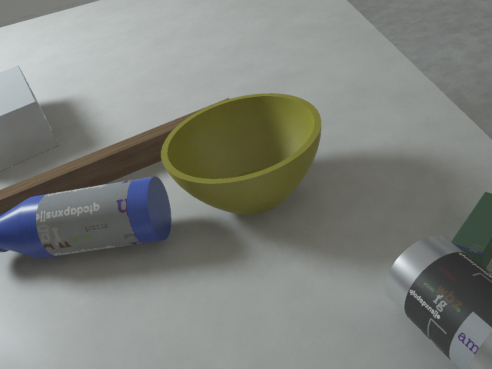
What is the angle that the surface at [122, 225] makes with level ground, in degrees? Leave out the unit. 73
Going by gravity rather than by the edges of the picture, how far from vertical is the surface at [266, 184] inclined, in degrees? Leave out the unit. 15
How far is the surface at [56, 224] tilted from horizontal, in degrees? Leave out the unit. 52
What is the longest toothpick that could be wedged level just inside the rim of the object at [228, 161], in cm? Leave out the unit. 10.8
